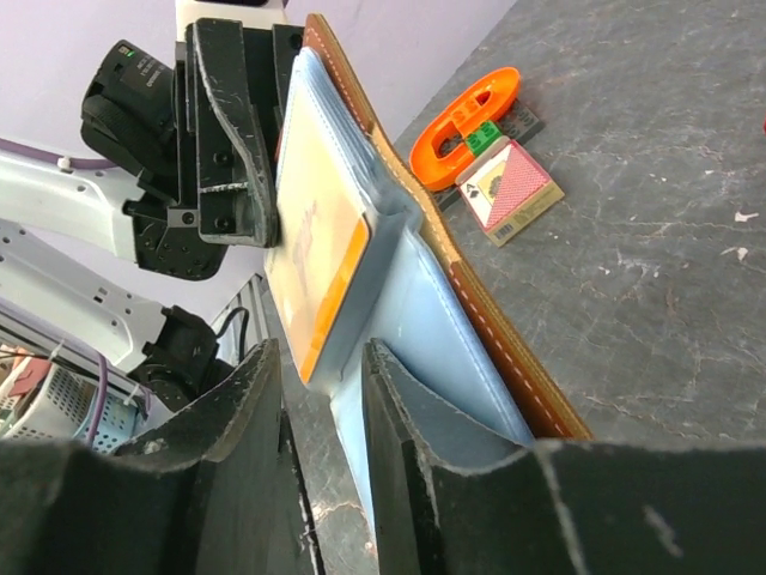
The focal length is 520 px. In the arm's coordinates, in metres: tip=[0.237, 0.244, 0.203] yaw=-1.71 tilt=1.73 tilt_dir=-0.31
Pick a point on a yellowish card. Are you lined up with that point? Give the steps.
Yellowish card: at (312, 260)
Where the gripper would land if it went straight down: (325, 350)
Error right in the image ~ 0.010 m (measured in the arm's xy plane; from this camera angle, the point appears left of the landing spot)
Error up in the image ~ 0.021 m
Image right, in the arm's axes = (cos(yaw), sin(yaw)) = (cos(-1.71), sin(-1.71)) = (-0.139, -0.990)
Image up, in the arm's axes = (-sin(yaw), cos(yaw)) = (0.990, -0.139)
Move = error right * image right + error up * image up = 0.010 * (-0.139, -0.990) + 0.021 * (0.990, -0.139) = (0.019, -0.013) m
Target = tip + move = (0.237, 0.244) + (0.019, -0.013) = (0.256, 0.231) m
Length of the move = sqrt(0.019**2 + (-0.013)**2) = 0.023 m
Lined up (within 0.02 m)? 0.023 >= 0.02, so no
